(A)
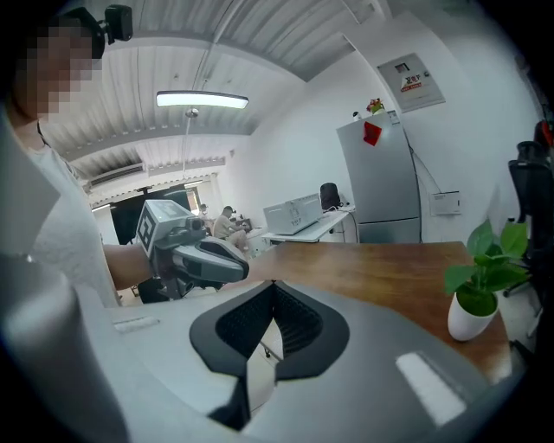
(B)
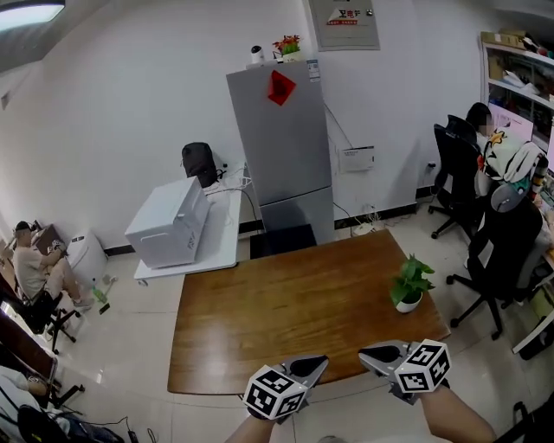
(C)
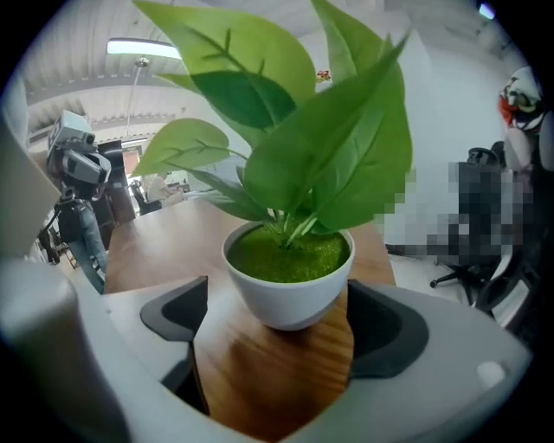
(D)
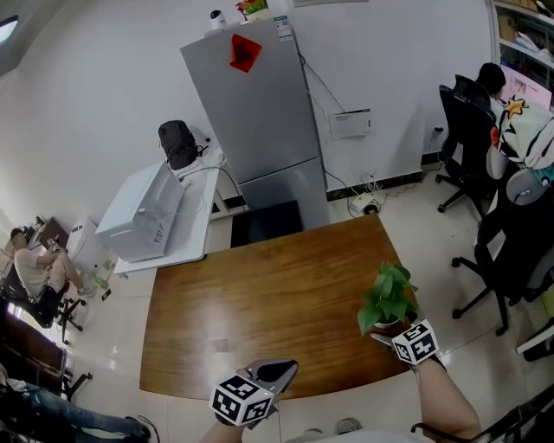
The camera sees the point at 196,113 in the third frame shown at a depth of two thousand two hundred ninety-nine millimetres.
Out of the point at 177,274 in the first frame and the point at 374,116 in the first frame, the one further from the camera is the point at 374,116 in the first frame.
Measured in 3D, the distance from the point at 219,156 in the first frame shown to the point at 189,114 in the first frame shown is two thousand seven hundred five millimetres.
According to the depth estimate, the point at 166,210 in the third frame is five hundred ninety millimetres from the camera.
